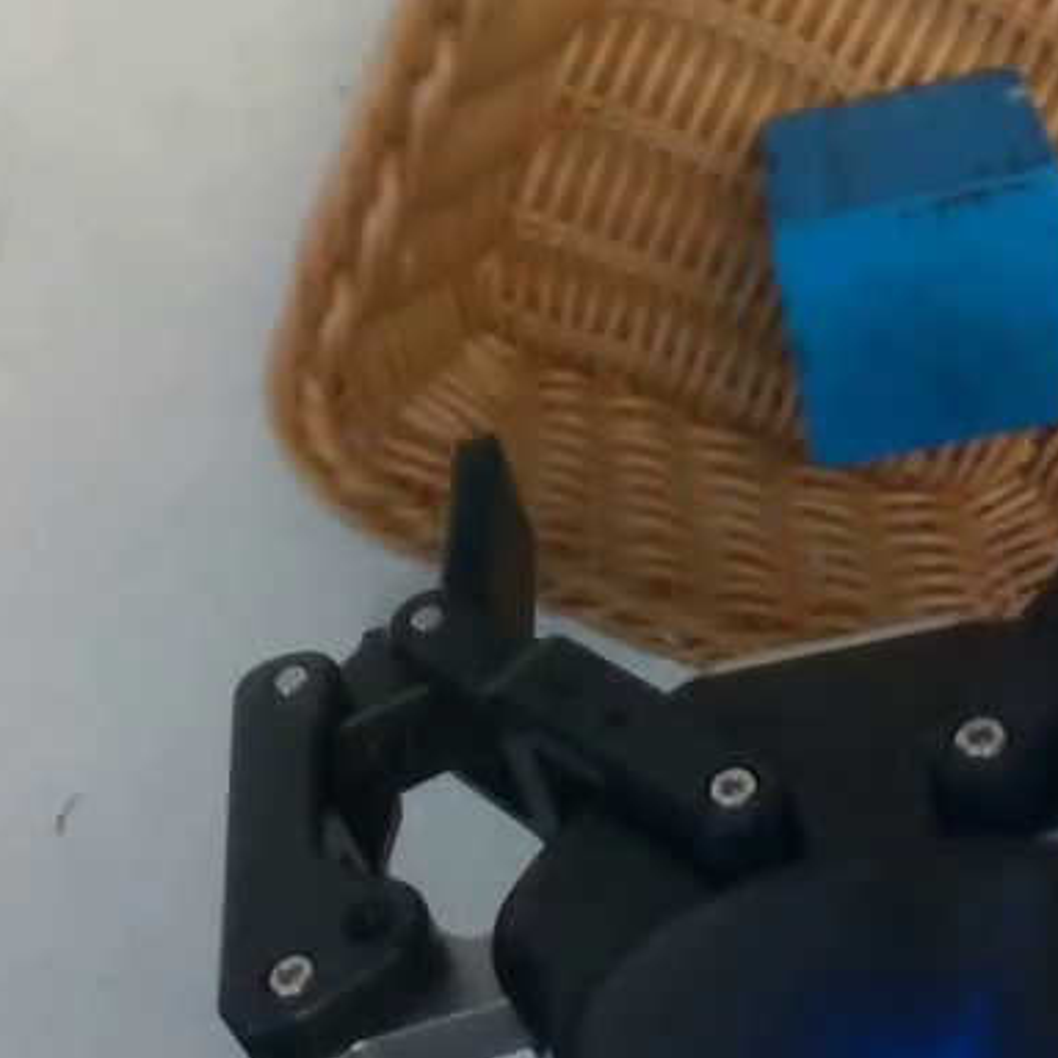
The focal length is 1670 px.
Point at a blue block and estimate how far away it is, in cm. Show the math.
Position in the image: (921, 266)
Endpoints: (895, 91), (963, 444)
Apparent size = √((963 - 895)² + (444 - 91)²) = 359 px
True size ≈ 6.8 cm
Depth = focal length · true size / apparent size = 1670 · 6.8 / 359 = 31.6 cm
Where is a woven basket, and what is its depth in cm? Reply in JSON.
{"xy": [451, 236], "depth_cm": 32.7}
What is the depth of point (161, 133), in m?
0.349
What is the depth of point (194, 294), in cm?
37.1
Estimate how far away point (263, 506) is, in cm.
40.4
